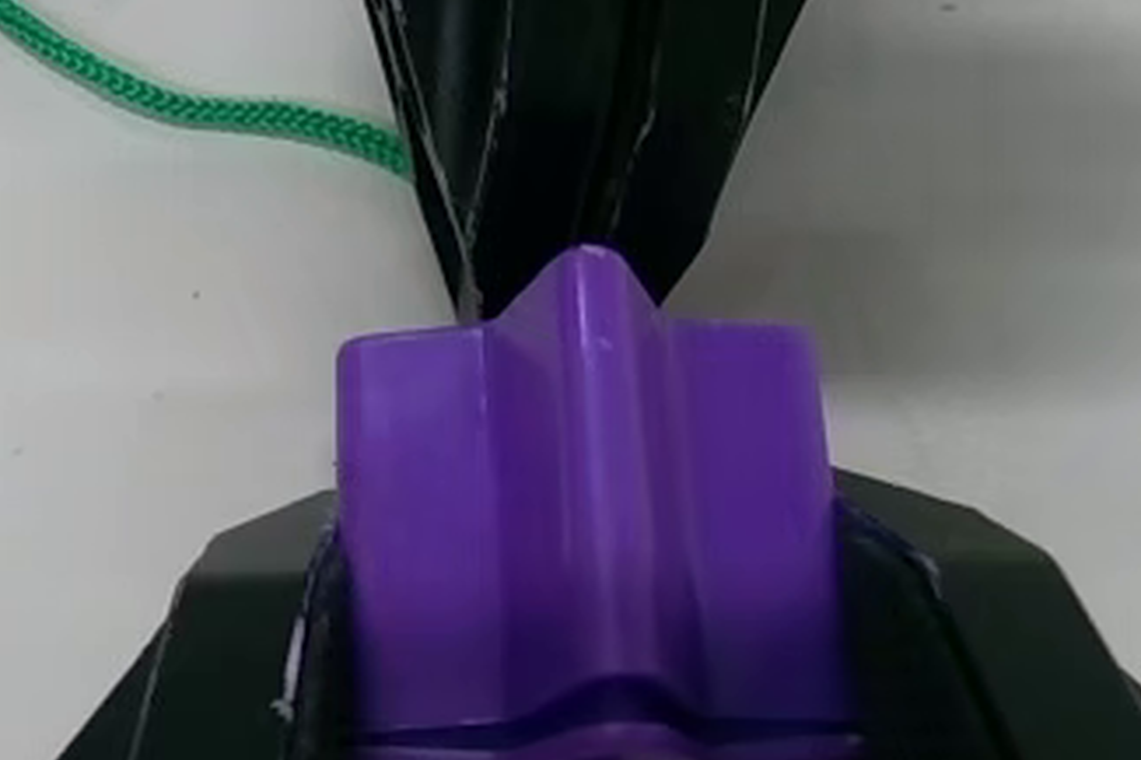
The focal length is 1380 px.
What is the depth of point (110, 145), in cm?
12.5
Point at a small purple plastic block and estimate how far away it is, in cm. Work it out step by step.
Location: (596, 520)
Endpoints: (341, 543), (833, 503)
Apparent size = sqrt((833 - 341)^2 + (543 - 503)^2) = 494 px
Physical size: about 3.0 cm
Distance = focal length * physical size / apparent size = 1380 * 3.0 / 494 = 8.4 cm
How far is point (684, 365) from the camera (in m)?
0.09
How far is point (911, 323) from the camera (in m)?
0.12
